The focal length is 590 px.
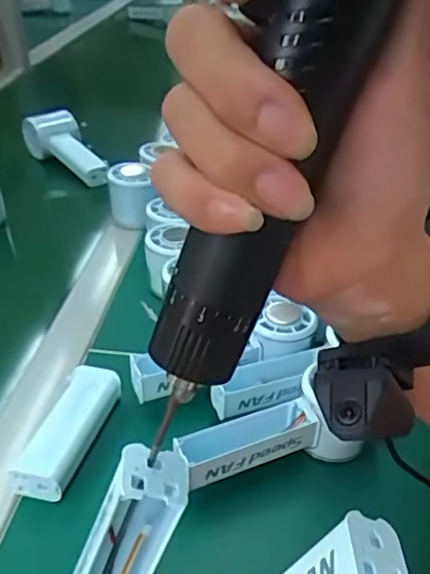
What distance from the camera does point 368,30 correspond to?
0.18m

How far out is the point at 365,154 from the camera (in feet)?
0.62

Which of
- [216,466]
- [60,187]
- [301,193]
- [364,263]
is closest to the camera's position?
[301,193]

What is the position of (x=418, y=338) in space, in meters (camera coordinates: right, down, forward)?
(0.088, 0.022, 0.243)

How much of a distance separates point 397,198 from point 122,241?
0.54 m

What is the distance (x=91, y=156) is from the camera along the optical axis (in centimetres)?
82.9

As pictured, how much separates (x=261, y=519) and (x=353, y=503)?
6.9cm

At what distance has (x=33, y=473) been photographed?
1.266ft

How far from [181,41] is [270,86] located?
0.03 meters

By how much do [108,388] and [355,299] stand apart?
26.7cm

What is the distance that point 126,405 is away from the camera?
0.47 m

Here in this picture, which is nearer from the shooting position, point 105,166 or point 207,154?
point 207,154

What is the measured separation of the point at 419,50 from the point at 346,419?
0.457ft

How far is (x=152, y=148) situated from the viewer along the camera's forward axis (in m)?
0.73

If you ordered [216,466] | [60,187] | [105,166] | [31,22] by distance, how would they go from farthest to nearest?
[31,22]
[60,187]
[105,166]
[216,466]

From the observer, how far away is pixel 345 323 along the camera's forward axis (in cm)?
24.6

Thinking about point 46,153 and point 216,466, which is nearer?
point 216,466

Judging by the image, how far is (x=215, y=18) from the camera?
0.17 m

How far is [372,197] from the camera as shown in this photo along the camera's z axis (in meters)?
0.19

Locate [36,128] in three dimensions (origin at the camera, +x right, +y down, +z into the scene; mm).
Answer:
(-232, -208, 834)

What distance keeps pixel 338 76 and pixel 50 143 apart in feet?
2.36

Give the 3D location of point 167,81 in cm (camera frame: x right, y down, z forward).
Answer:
(-15.9, -74.3, 222.5)
